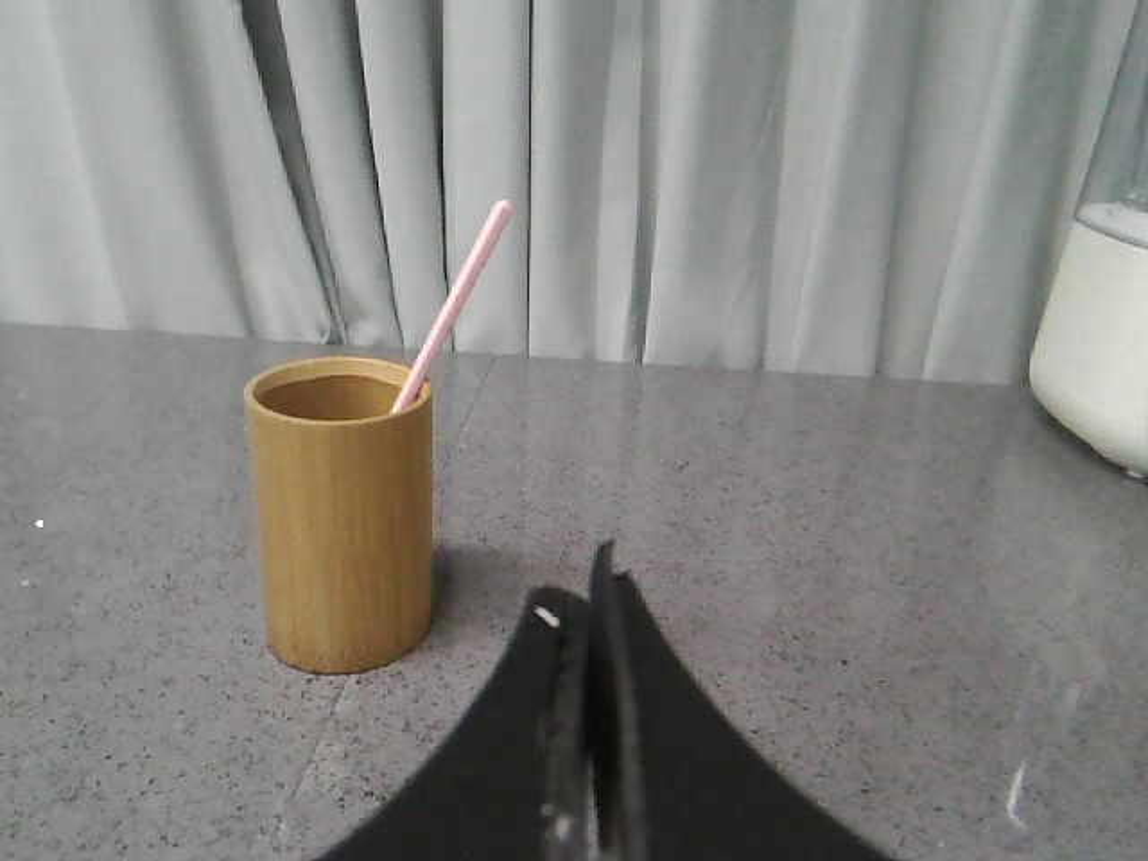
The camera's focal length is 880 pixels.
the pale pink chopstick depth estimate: 40.1 centimetres.
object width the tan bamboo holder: 7.7 centimetres.
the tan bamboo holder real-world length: 14.9 centimetres.
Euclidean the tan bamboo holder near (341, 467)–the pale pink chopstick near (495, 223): 12.9 centimetres.
